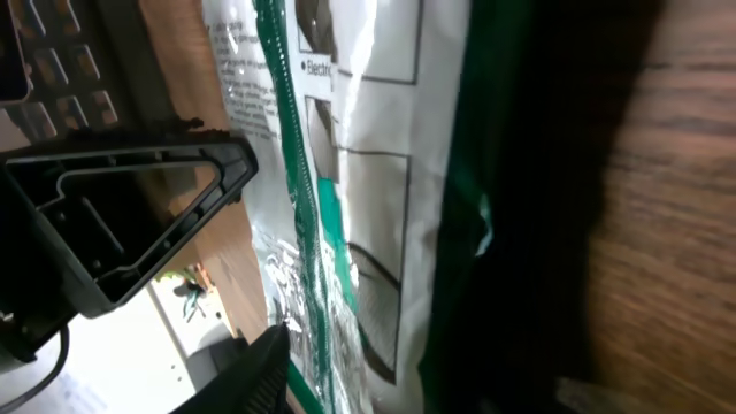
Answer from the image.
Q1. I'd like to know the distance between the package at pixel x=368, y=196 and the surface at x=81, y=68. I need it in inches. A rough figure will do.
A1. It's about 14 inches.

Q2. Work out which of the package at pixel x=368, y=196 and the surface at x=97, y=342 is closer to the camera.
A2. The package at pixel x=368, y=196 is the nearer one.

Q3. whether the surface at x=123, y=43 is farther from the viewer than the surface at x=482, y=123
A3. Yep

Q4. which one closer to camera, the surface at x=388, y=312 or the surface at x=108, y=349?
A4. That would be the surface at x=388, y=312.

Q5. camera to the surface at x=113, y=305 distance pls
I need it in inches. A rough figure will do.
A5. The camera is 5 inches from the surface at x=113, y=305.

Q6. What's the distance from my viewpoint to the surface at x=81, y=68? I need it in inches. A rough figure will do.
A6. Estimated at 12 inches.

